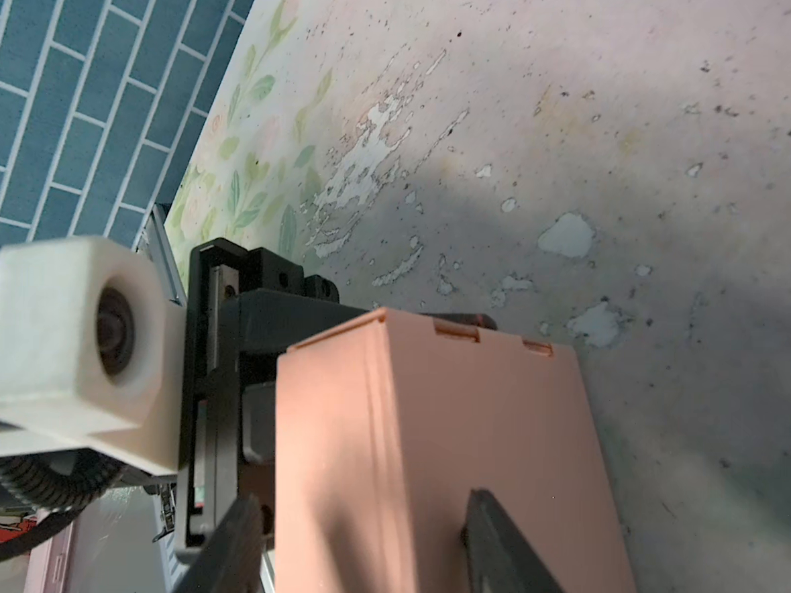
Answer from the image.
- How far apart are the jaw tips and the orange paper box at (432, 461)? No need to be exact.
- roughly 21 mm
